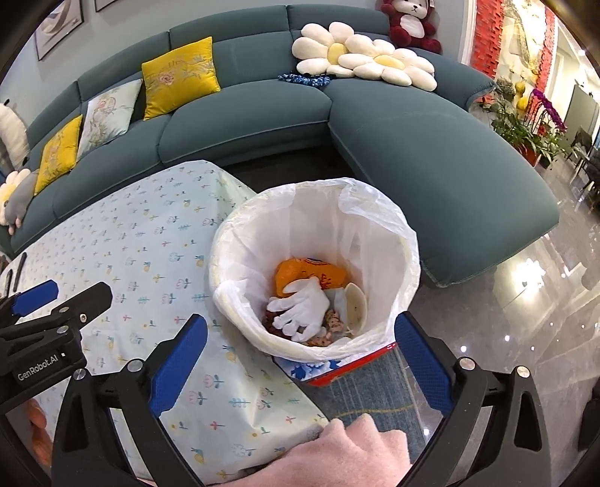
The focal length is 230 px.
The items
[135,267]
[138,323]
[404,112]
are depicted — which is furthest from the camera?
[404,112]

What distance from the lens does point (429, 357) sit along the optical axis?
7.1cm

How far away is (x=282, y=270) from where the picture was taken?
1.457ft

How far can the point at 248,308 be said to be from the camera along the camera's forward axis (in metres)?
0.255

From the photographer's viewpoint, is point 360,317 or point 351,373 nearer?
point 360,317

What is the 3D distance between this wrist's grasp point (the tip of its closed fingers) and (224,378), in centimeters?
15.6

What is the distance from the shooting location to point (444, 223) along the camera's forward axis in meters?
0.408

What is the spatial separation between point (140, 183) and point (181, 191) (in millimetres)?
162

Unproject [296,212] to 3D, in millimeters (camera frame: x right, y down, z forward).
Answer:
(-9, -63, 369)

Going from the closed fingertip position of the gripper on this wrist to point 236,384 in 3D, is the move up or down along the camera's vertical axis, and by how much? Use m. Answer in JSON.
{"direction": "down", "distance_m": 0.105}

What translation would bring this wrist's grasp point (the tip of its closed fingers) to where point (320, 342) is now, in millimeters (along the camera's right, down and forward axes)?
(31, 119, 249)

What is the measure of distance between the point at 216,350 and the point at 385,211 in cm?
27.0

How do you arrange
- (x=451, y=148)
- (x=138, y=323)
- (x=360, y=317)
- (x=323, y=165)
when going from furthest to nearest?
(x=323, y=165), (x=451, y=148), (x=360, y=317), (x=138, y=323)

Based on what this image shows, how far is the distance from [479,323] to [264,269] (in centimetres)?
78.8

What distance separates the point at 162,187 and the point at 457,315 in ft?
3.126

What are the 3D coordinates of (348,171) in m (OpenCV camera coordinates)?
(0.233, -0.396, 1.079)

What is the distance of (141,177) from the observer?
736 millimetres

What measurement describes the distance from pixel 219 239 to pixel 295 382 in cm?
25.1

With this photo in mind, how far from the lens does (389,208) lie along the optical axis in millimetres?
289

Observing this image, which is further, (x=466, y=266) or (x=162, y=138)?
(x=162, y=138)

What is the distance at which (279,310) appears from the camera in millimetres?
413

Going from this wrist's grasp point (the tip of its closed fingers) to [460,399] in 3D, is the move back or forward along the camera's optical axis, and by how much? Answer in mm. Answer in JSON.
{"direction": "back", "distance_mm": 83}

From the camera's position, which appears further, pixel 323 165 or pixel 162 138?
pixel 323 165

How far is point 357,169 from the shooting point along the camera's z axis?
2.207ft

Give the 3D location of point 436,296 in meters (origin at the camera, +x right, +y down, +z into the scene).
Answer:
(0.478, 0.157, 0.717)

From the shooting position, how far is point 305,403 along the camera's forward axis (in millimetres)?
271

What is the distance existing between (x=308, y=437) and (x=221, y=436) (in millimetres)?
106
